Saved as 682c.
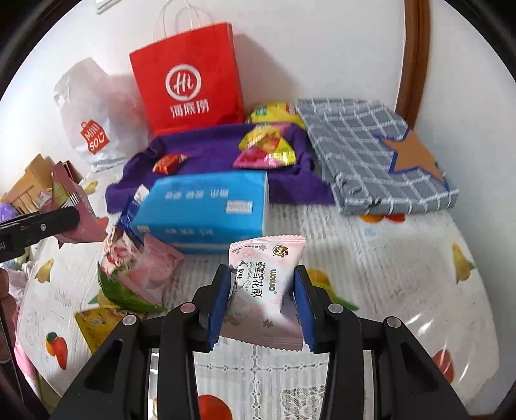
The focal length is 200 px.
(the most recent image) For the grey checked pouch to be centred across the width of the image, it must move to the left.
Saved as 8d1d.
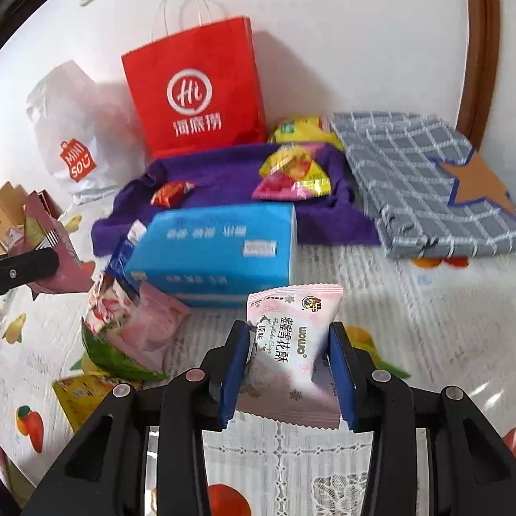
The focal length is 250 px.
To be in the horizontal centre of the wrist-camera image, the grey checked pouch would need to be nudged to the left.
